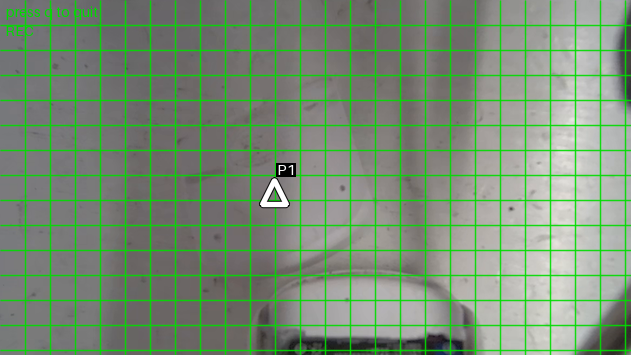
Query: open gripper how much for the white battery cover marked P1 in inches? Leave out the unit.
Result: 2.0
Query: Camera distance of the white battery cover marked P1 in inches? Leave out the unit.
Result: 3.9
